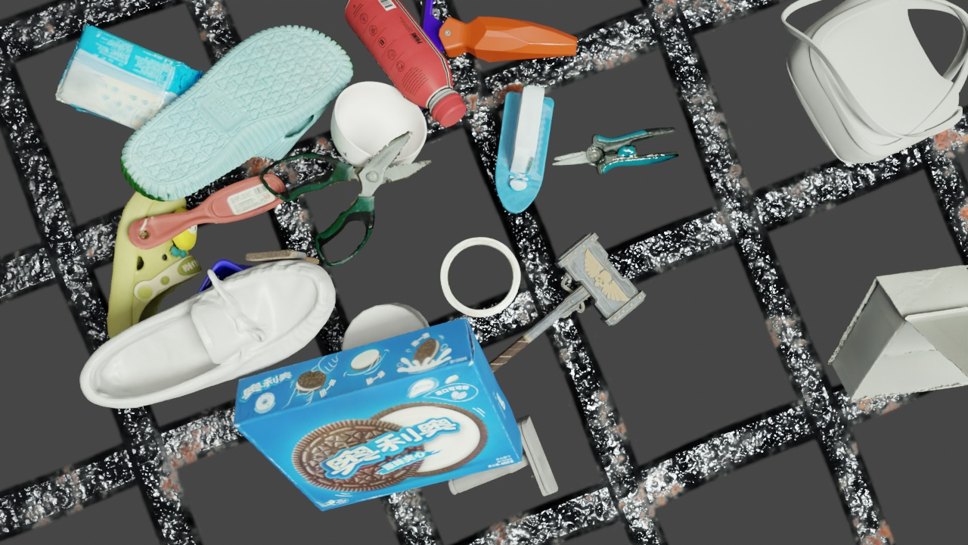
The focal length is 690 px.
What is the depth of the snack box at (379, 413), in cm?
70.6
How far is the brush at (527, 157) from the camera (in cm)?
78.1
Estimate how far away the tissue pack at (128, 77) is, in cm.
77.0
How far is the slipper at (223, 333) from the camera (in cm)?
65.8
